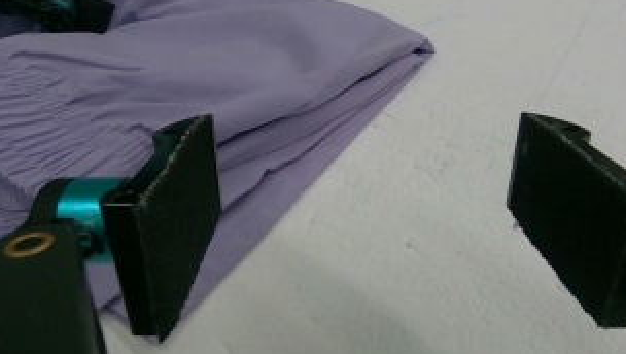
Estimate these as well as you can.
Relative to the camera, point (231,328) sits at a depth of 150 millimetres.
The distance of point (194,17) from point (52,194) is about 179 millimetres.
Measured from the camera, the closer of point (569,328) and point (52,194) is point (52,194).
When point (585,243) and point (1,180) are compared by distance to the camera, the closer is point (585,243).
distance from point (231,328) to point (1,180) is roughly 110 millimetres
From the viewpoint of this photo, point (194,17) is 240 millimetres away.
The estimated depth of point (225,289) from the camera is 159 millimetres.
